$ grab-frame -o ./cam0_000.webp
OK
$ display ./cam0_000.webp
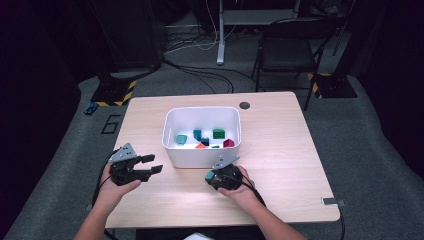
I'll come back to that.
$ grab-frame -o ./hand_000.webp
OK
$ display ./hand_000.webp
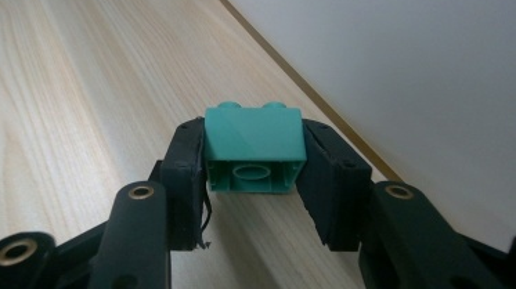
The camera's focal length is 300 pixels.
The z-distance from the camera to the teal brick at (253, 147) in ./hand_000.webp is 0.08 m.
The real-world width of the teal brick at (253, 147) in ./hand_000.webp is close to 0.03 m.
